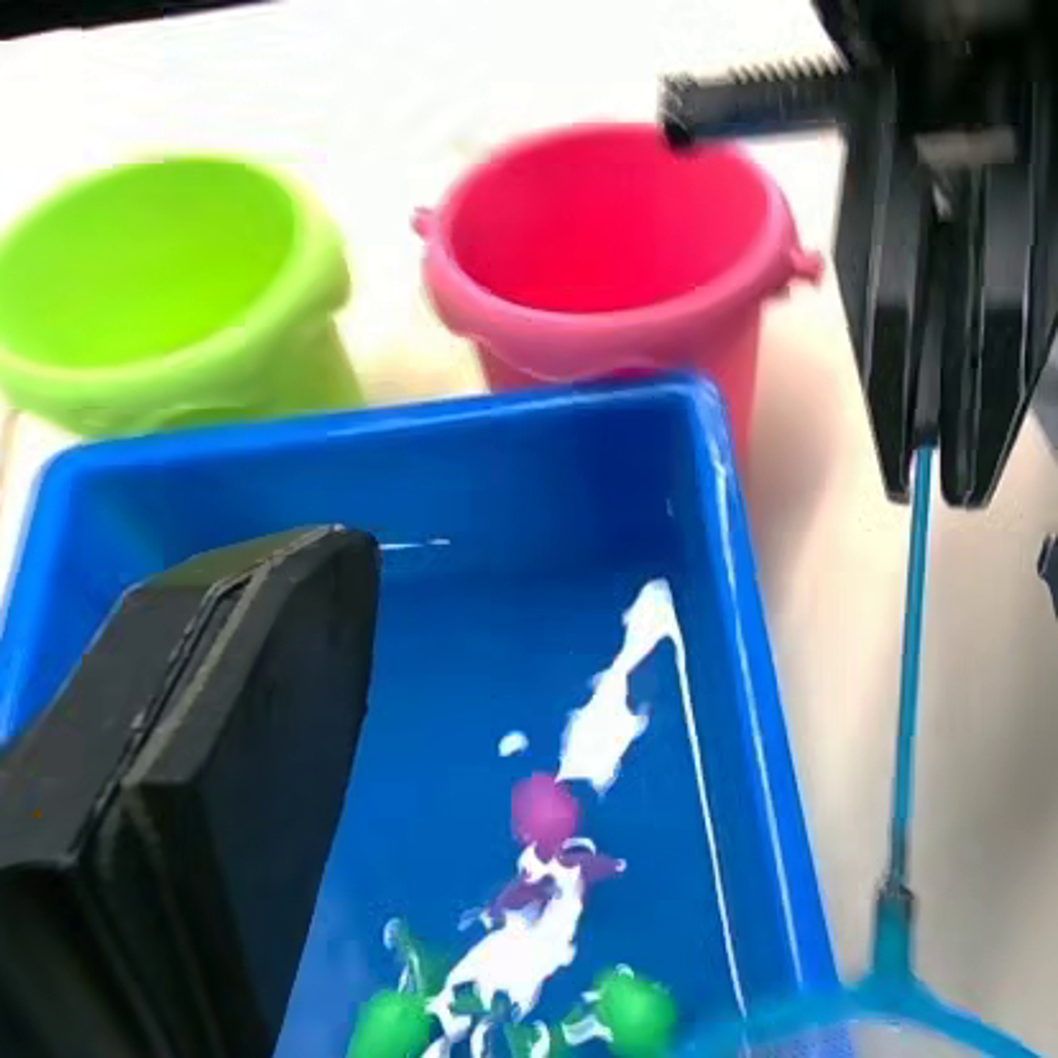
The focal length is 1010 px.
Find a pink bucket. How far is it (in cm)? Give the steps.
Position in the image: (617, 259)
Opposite edges: (419, 210), (762, 311)
Apparent size = √((762 − 419)² + (311 − 210)²) = 358 px
True size ≈ 11.0 cm
Distance from the camera = focal length × true size / apparent size = 1010 × 11.0 / 358 = 31.0 cm
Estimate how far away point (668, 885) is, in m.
0.270
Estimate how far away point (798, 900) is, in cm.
21.1
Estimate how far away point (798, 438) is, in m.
0.375
